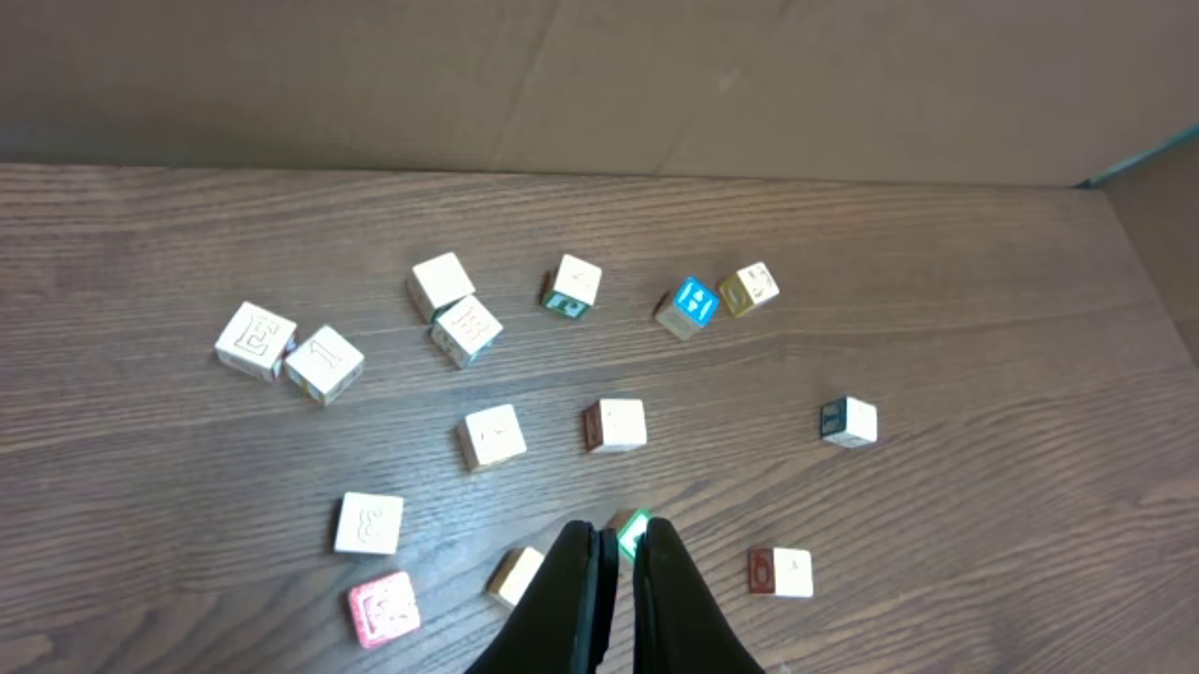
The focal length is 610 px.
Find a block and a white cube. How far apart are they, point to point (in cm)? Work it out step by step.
Block: at (255, 339), depth ≈ 32.8 cm
White cube: at (368, 523), depth ≈ 31.9 cm
Difference across the image ≈ 11.6 cm
Depth difference = 32.8 - 31.9 = 0.9 cm
Total distance = √(difference across the image² + depth difference²) = √(11.6² + 0.9²) = 11.6 cm
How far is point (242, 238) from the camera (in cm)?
37.5
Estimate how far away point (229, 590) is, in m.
0.310
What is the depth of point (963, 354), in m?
0.602
